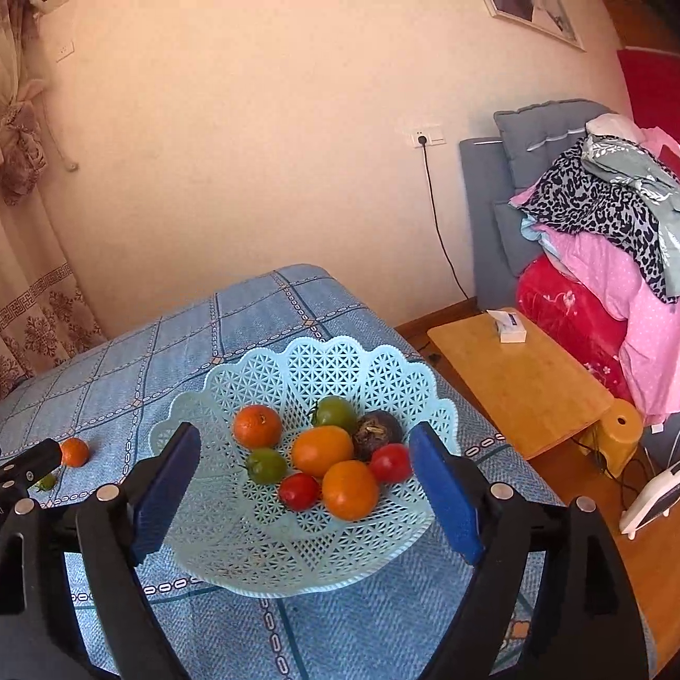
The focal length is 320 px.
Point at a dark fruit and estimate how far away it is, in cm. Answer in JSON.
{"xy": [376, 430], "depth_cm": 21.1}
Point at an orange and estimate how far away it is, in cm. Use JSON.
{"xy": [321, 447], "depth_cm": 21.2}
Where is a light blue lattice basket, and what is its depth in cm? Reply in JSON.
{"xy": [234, 536], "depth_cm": 18.2}
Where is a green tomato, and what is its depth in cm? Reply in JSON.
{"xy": [266, 466], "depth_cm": 21.3}
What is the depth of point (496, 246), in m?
1.20
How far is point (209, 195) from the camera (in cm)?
105.5
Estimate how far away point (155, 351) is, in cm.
49.2
